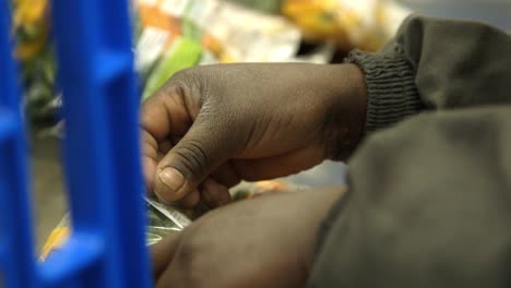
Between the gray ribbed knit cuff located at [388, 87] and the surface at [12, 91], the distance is 37.3 cm.
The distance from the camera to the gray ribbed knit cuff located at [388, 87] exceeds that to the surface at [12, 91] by 31.4 cm.
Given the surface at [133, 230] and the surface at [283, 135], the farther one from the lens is the surface at [283, 135].
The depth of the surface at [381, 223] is 59.3 cm.
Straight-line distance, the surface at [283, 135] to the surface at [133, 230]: 29.3 cm.
